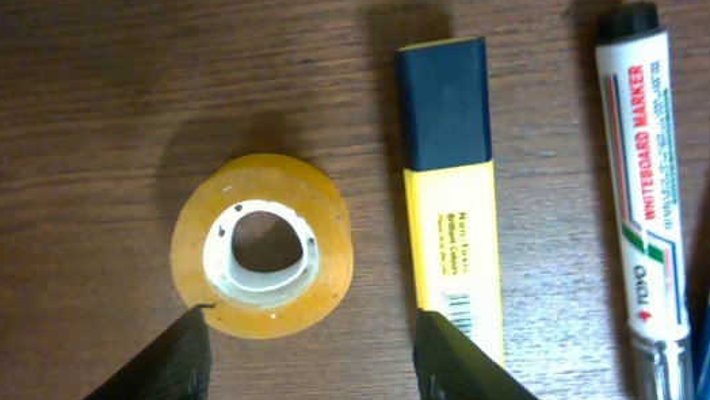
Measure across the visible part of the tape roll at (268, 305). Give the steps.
Physical span ≈ 5.4 cm
Edge pixels: (172, 246), (351, 246)
Apparent span = 351 - 172 = 179 px
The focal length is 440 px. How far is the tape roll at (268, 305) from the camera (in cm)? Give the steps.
Depth = focal length * physical span / apparent span = 440 * 5.4 / 179 = 13.3 cm
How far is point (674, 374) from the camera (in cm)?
13.8
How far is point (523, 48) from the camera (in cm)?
13.1
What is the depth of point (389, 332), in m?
0.16
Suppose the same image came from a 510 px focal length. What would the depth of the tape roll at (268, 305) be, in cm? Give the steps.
Depth = focal length * physical span / apparent span = 510 * 5.4 / 179 = 15.4 cm
